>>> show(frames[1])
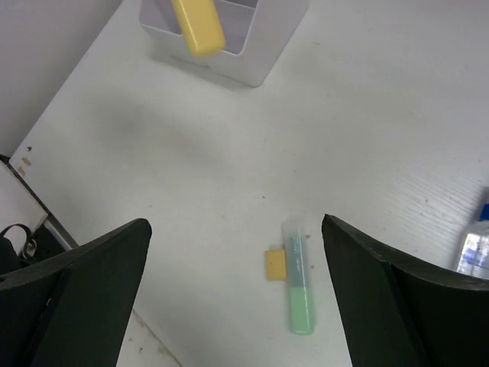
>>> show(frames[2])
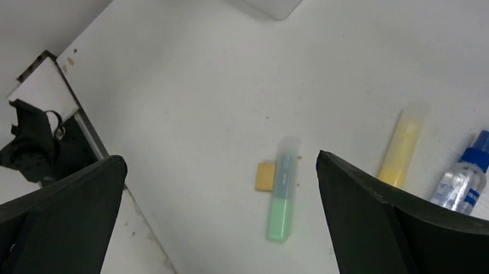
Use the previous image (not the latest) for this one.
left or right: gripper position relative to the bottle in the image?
left
